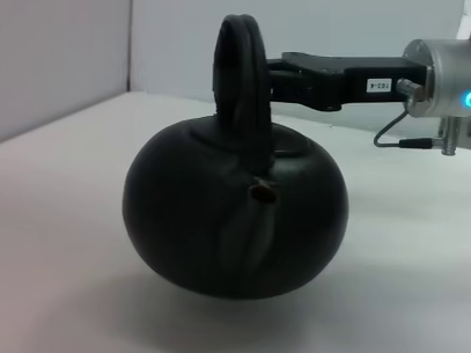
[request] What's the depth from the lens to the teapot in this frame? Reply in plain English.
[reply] The depth is 351 millimetres.
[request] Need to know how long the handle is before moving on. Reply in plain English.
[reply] I make the handle about 73 millimetres.
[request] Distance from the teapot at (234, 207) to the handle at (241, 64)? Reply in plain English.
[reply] That's roughly 74 millimetres.
